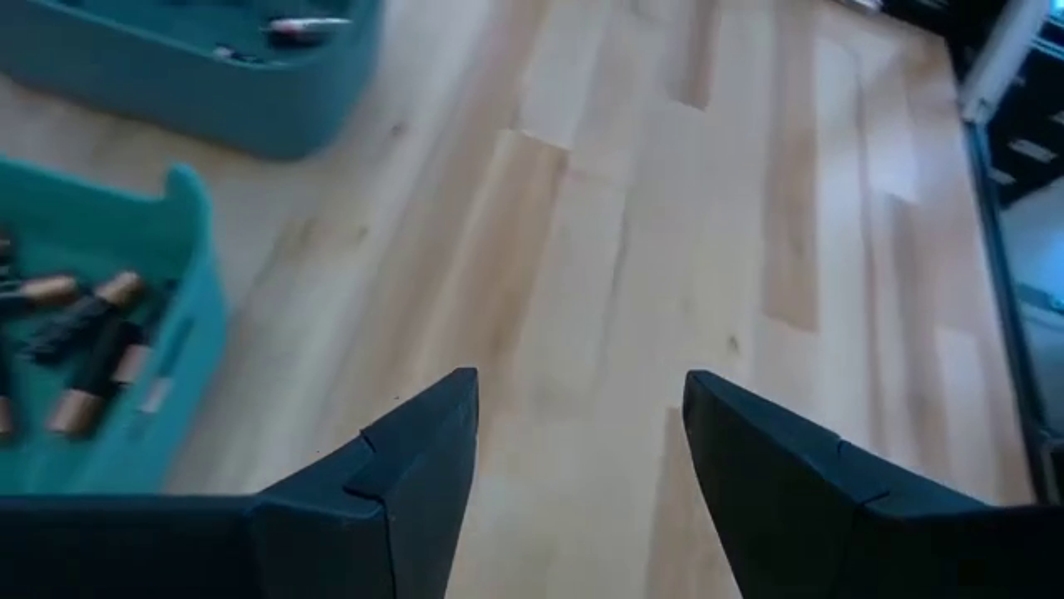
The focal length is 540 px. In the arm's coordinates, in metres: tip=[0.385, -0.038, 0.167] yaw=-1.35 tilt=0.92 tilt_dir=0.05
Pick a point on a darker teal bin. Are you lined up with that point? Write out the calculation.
Darker teal bin: at (117, 52)
Spot straight below the gripper: (482, 528)
Offset right in the picture ≈ -0.177 m
Offset up in the picture ≈ 0.168 m
Picture right, in the arm's axes = (cos(yaw), sin(yaw)) = (cos(-1.35), sin(-1.35)) = (0.219, -0.976)
Picture up, in the arm's axes = (-sin(yaw), cos(yaw)) = (0.976, 0.219)
Move = offset right · picture right + offset up · picture up = -0.177 · (0.219, -0.976) + 0.168 · (0.976, 0.219) = (0.125, 0.210) m
New position = tip + move = (0.385, -0.038) + (0.125, 0.210) = (0.510, 0.172) m
Length of the move = √(0.125² + 0.210²) = 0.244 m
Lined up (within 0.02 m)? 0.244 ≥ 0.02, so no
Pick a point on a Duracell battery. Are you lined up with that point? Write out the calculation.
Duracell battery: at (78, 321)
Spot straight below the gripper: (482, 528)
Offset right in the picture ≈ -0.176 m
Offset up in the picture ≈ 0.068 m
Picture right, in the arm's axes = (cos(yaw), sin(yaw)) = (cos(-1.35), sin(-1.35)) = (0.219, -0.976)
Picture up, in the arm's axes = (-sin(yaw), cos(yaw)) = (0.976, 0.219)
Move = offset right · picture right + offset up · picture up = -0.176 · (0.219, -0.976) + 0.068 · (0.976, 0.219) = (0.028, 0.187) m
New position = tip + move = (0.385, -0.038) + (0.028, 0.187) = (0.413, 0.149) m
Length of the move = √(0.028² + 0.187²) = 0.189 m
Lined up (within 0.02 m)? 0.189 ≥ 0.02, so no
